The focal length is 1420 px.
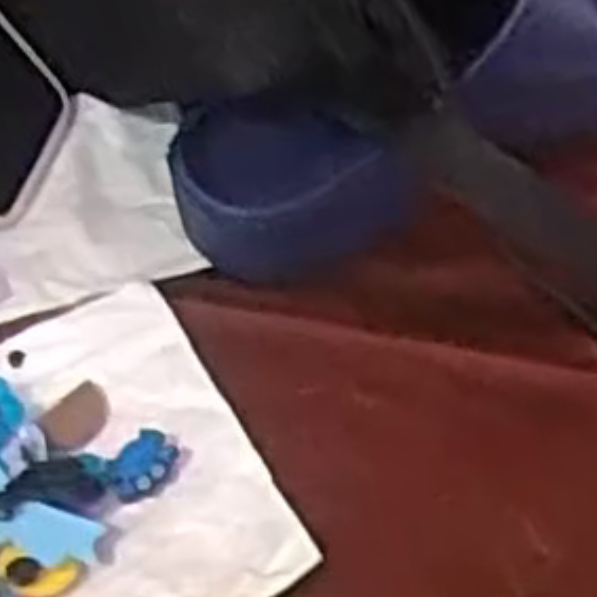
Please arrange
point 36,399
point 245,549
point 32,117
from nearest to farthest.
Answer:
point 245,549
point 36,399
point 32,117

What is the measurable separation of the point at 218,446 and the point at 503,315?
0.383 feet

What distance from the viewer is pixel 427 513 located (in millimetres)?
481

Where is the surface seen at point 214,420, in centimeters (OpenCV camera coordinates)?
(-3.0, 4.4, 50.5)

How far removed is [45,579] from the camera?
1.526ft

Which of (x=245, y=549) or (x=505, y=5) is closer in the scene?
(x=245, y=549)

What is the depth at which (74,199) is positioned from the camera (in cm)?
58.1

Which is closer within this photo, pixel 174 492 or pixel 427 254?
pixel 174 492

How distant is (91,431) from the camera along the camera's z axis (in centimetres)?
51.5

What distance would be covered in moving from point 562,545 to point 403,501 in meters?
0.05

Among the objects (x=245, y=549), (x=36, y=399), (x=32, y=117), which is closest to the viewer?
(x=245, y=549)

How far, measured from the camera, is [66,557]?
46.9cm

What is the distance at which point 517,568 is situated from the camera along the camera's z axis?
469mm

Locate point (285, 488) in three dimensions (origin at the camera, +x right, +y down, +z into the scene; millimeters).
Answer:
(-4, 65, 488)

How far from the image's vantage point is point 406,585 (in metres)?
0.47

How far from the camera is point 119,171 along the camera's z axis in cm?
59.6

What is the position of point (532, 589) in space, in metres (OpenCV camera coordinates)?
(0.076, 0.094, 0.465)

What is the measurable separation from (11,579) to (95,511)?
0.04 meters

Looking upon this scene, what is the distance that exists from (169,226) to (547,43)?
0.16m

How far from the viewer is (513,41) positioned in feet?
1.72

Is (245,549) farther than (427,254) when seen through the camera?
No

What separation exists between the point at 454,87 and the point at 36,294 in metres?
0.18

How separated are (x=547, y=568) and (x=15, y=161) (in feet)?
0.90
